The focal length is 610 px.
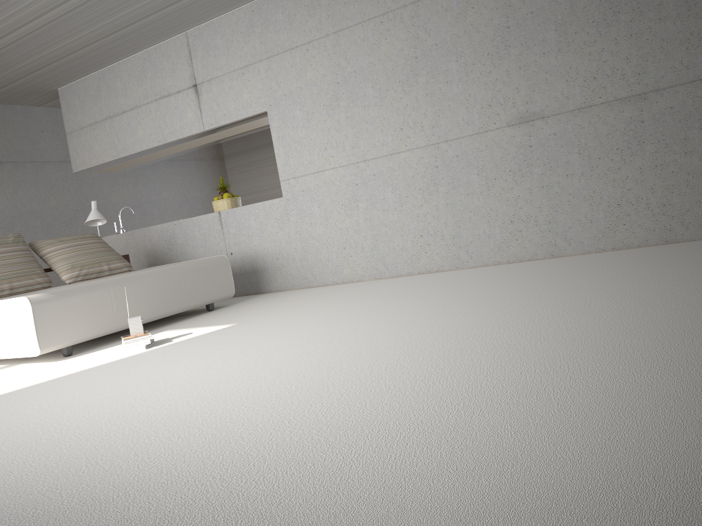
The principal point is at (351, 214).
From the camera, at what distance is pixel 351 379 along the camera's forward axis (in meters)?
2.46

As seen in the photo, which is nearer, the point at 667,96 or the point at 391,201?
the point at 667,96

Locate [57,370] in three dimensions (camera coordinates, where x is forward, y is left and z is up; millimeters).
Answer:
(4056, 1961, -1047)

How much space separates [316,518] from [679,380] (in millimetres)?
1135

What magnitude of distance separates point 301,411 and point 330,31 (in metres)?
4.68

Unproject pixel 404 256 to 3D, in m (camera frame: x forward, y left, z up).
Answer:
(5.88, -0.52, -0.41)

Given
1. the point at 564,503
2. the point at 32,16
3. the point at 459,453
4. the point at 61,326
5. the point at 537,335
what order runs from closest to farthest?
the point at 564,503 < the point at 459,453 < the point at 537,335 < the point at 61,326 < the point at 32,16

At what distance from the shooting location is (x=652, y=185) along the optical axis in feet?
15.5

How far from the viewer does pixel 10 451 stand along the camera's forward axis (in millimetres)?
2331

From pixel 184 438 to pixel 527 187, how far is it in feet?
12.8

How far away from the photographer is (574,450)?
144 centimetres

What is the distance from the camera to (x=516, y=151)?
5.24 m

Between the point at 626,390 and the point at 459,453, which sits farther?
the point at 626,390

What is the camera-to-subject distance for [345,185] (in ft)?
20.1

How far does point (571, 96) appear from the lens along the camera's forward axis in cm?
498

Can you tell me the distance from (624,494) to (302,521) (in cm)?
68

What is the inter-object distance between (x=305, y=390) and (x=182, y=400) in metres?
0.60

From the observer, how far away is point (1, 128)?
8498mm

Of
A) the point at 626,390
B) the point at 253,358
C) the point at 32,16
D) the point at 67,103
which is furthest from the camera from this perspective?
the point at 67,103

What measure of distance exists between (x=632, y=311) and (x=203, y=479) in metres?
1.99

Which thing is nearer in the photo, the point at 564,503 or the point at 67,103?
the point at 564,503

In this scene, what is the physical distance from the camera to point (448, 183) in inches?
220

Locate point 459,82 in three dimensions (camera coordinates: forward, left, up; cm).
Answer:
(544, -98, 119)
